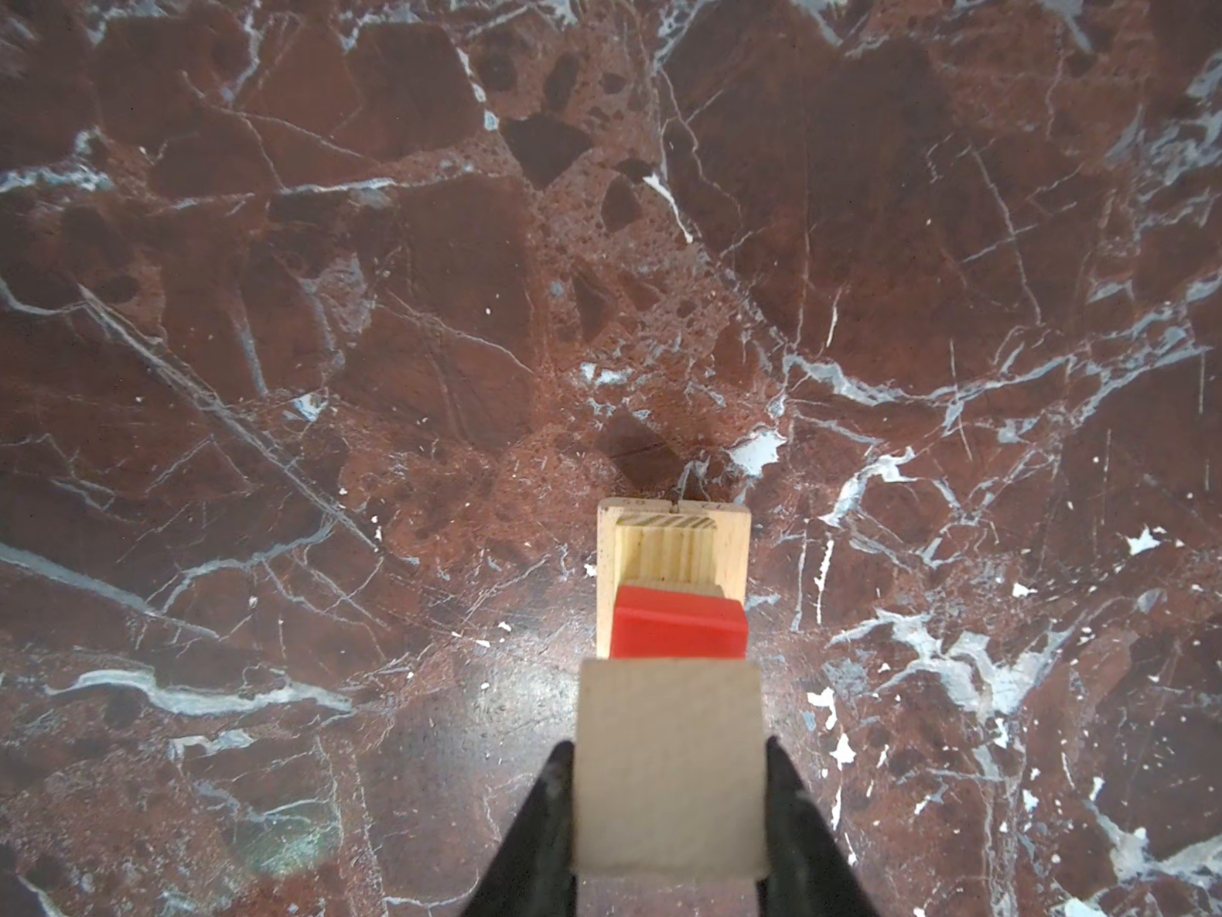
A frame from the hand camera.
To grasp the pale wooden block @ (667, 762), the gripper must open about 0.029 m.
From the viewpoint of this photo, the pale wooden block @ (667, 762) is 0.081 m away.
